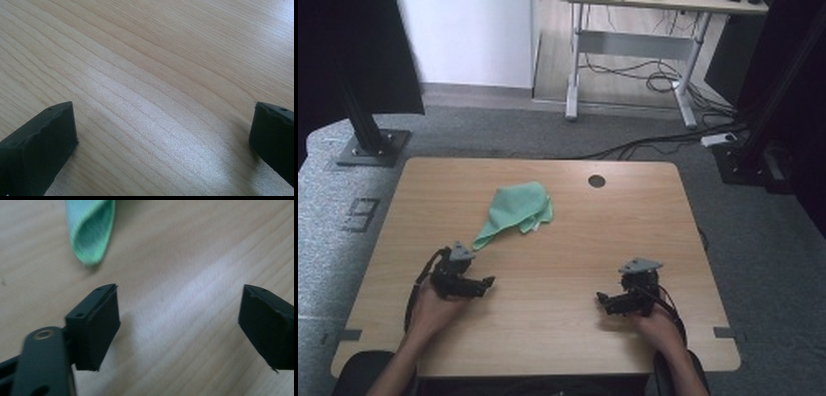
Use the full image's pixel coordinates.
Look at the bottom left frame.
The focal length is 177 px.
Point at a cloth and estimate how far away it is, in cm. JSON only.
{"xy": [92, 233], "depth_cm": 13.7}
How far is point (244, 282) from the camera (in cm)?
13.0
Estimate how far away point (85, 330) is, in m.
0.07
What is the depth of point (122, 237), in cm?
14.3
